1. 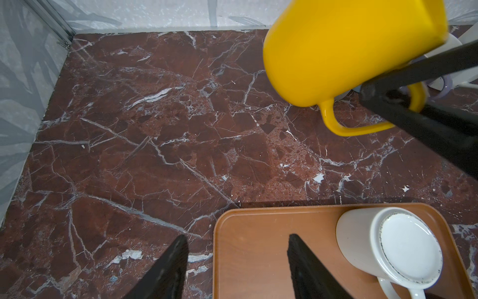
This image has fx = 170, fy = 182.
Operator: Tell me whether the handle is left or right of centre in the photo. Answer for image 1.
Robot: right
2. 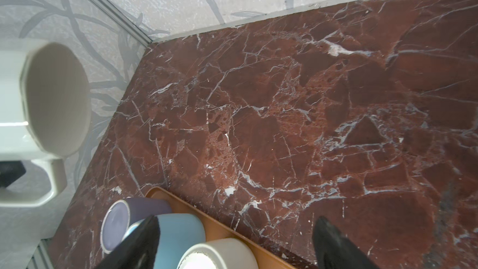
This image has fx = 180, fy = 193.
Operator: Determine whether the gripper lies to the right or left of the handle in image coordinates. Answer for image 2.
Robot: right
